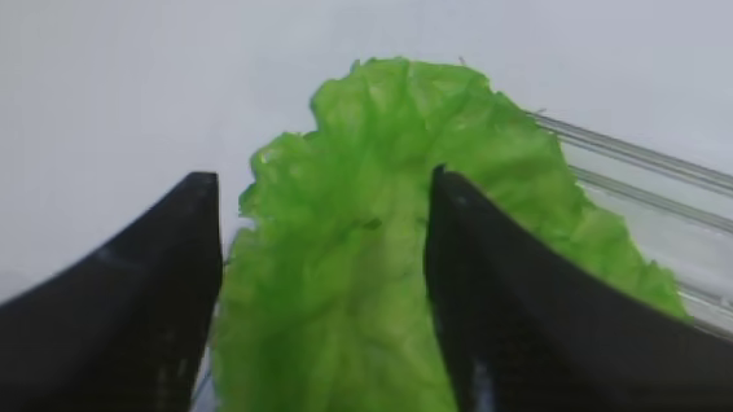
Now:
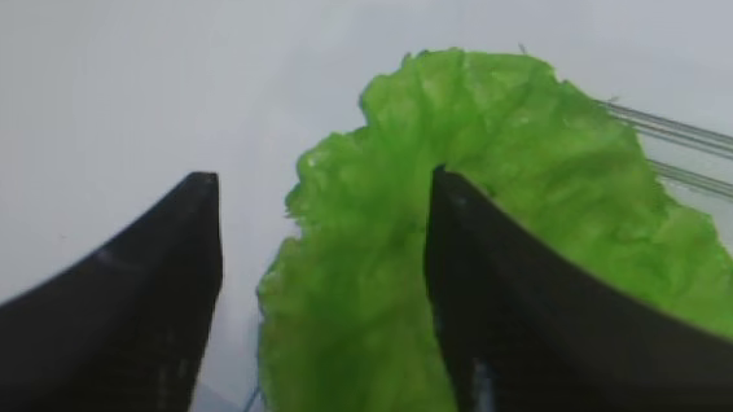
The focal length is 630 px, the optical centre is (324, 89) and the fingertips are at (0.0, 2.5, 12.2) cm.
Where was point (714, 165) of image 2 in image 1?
[626, 171]
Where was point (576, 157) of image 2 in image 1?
[506, 162]
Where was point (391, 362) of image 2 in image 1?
[331, 349]
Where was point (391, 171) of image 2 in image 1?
[338, 170]
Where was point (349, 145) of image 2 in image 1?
[299, 144]
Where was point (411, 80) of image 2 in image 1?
[359, 86]
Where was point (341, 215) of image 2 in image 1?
[291, 210]
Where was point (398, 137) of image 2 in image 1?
[345, 139]
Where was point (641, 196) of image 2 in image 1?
[561, 199]
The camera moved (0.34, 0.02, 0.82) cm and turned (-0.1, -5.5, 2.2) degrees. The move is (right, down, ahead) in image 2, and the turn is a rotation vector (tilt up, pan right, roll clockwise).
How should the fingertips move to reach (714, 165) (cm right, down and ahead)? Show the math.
Match in image 1: (626, 171)
Lens distortion: small
Corrected for the turn = (626, 171) rotated by (0.1, 5.5, -2.2) degrees = (707, 161)
Shift in x = 707 - 714 = -7 px, too small to triangulate
Estimated depth ≈ 19.6 cm
Right of the camera = (x - centre x) * depth / focal length = (714 - 324) * 19.6 / 630 = 12.1 cm
Down from the camera = (y - centre y) * depth / focal length = (165 - 89) * 19.6 / 630 = 2.4 cm
From the fingertips = (right, down, depth) - fingertips = (12.1, 2.4, 19.6) - (0.0, 2.5, 12.2) = (12.1, -0.1, 7.4) cm
If I closed now, would that point be between the fingertips? no
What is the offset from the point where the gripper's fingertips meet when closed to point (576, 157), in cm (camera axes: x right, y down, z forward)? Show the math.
Match in image 1: (506, 162)
Lens distortion: small
Corrected for the turn = (506, 162) rotated by (0.1, 5.5, -2.2) degrees = (576, 155)
Shift in y = 155 - 157 = -2 px, too small to triangulate
Estimated depth ≈ 15.8 cm
Right of the camera = (x - centre x) * depth / focal length = (576 - 324) * 15.8 / 630 = 6.3 cm
Down from the camera = (y - centre y) * depth / focal length = (157 - 89) * 15.8 / 630 = 1.7 cm
From the fingertips = (right, down, depth) - fingertips = (6.3, 1.7, 15.8) - (0.0, 2.5, 12.2) = (6.3, -0.8, 3.6) cm
If I closed now, would that point be between the fingertips? no
